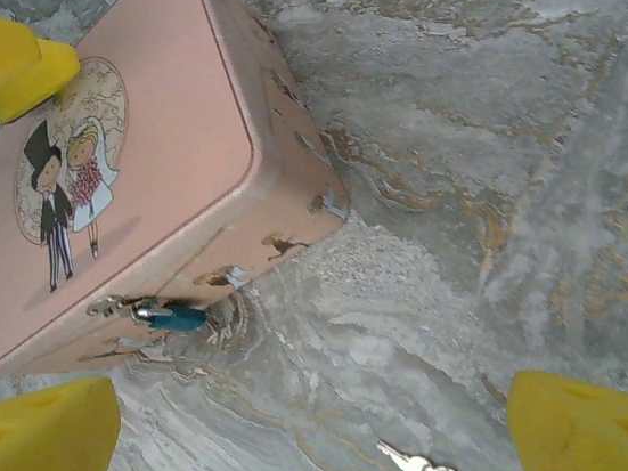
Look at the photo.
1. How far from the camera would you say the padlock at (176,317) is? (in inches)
About 10.1 in.
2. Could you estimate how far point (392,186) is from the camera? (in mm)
About 242 mm.
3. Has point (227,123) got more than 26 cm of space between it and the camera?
No.
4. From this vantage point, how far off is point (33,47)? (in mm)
About 190 mm.
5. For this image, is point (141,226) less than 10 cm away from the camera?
No.
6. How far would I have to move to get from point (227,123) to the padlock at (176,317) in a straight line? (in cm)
About 12.3 cm.
